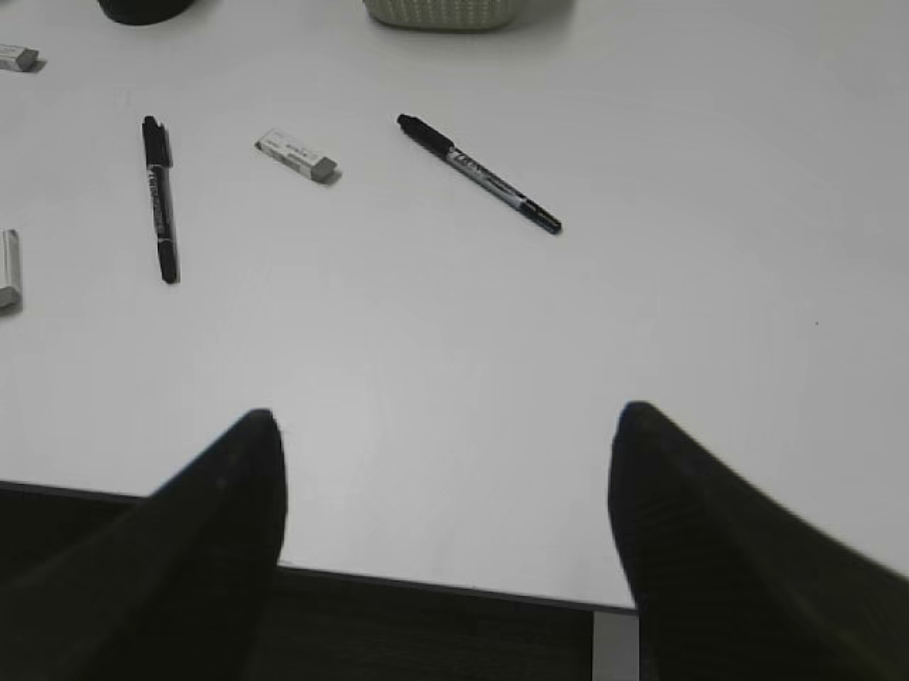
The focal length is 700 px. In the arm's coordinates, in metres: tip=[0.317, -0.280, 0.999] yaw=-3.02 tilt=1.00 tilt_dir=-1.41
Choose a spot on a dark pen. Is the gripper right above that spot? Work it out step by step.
Dark pen: pixel (159, 162)
Going straight down, the gripper lands at: (481, 646)
Gap right in the image ~ -0.197 m
Gap up in the image ~ 0.291 m
Image right, in the arm's axes = (cos(yaw), sin(yaw)) = (cos(-3.02), sin(-3.02)) = (-0.993, -0.121)
Image up, in the arm's axes = (-sin(yaw), cos(yaw)) = (0.121, -0.993)
Move = gap right * image right + gap up * image up = -0.197 * (-0.993, -0.121) + 0.291 * (0.121, -0.993) = (0.231, -0.265) m
Target = tip + move = (0.317, -0.280) + (0.231, -0.265) = (0.548, -0.545) m
Distance to move = sqrt(0.231**2 + (-0.265)**2) = 0.352 m
Lined up (within 0.02 m)? 0.352 >= 0.02, so no
